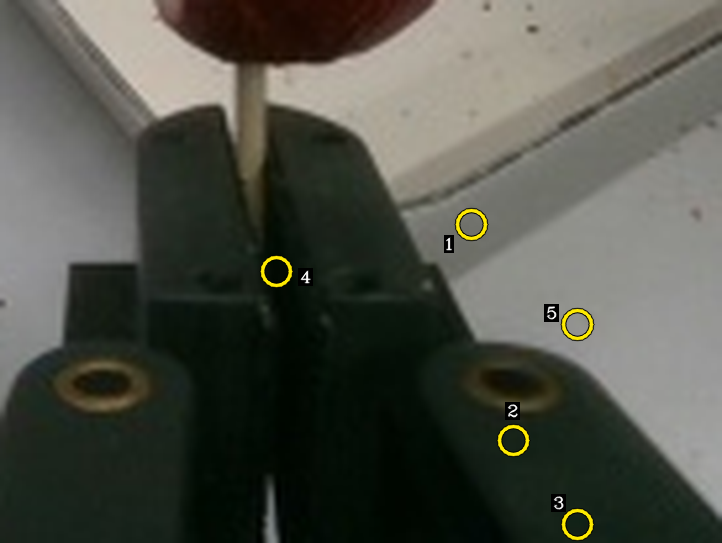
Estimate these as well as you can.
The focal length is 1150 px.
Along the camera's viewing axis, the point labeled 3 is 2.4 inches out.
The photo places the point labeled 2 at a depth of 2.6 inches.
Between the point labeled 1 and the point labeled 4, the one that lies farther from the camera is the point labeled 1.
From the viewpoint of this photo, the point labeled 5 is 6.9 inches away.
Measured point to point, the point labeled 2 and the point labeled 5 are 4.4 inches apart.
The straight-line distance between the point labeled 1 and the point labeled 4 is 3.8 inches.
